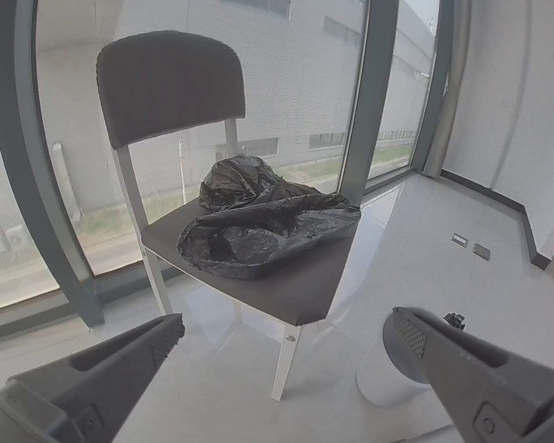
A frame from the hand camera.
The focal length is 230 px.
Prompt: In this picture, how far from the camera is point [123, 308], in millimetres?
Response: About 690 mm.

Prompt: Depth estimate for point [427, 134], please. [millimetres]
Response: About 2077 mm.

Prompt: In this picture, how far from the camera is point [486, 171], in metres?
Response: About 1.915 m.

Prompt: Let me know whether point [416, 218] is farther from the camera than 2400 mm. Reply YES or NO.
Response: NO.

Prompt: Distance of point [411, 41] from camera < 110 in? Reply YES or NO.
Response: YES.

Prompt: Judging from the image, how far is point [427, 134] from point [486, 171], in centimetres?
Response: About 82.4 cm.

